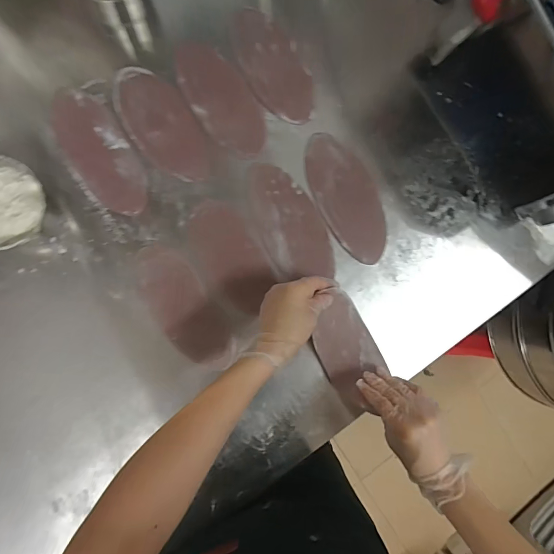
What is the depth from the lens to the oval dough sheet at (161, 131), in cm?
49.3
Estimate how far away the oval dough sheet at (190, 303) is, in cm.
49.3
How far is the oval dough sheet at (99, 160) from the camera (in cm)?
47.8
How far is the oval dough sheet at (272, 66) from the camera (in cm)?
51.7
